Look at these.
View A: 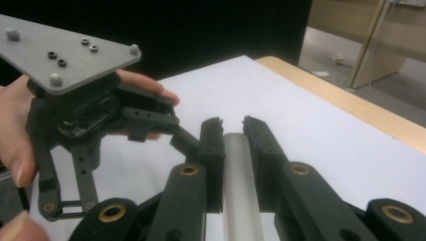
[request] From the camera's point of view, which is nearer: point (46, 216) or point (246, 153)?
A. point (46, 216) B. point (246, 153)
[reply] B
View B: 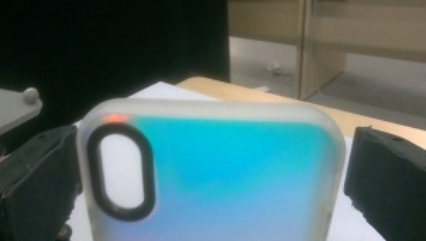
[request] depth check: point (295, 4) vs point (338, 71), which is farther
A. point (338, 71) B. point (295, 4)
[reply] A
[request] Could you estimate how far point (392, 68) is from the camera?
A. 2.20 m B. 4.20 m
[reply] A
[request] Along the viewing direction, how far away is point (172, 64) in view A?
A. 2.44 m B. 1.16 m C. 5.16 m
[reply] B
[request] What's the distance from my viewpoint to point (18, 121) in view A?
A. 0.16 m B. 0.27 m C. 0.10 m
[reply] A
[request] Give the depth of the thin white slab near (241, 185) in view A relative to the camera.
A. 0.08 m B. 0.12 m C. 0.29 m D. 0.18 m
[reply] A
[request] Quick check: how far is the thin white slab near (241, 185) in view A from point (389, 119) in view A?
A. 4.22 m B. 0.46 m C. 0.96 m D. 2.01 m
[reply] B
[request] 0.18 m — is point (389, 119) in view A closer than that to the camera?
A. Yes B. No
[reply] B
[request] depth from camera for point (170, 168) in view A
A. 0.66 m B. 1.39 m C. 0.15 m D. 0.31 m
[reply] D
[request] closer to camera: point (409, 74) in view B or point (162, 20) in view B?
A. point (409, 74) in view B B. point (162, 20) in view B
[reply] B
